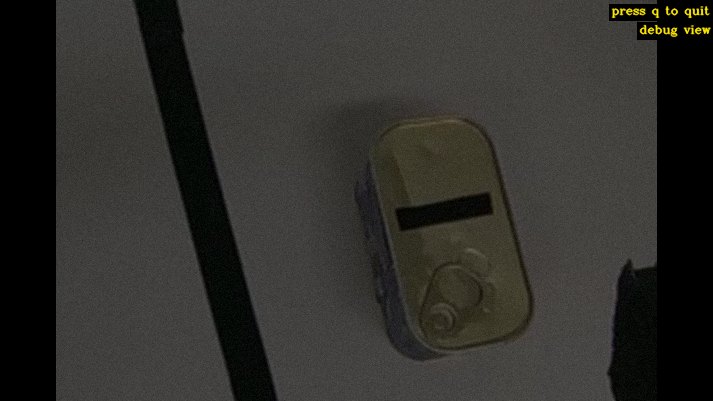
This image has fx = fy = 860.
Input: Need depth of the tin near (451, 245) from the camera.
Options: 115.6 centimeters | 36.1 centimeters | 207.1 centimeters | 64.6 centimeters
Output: 36.1 centimeters
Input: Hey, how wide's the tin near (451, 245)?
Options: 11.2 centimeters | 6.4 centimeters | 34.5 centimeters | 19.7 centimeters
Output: 6.4 centimeters
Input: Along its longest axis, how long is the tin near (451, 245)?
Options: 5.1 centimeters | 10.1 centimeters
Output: 10.1 centimeters
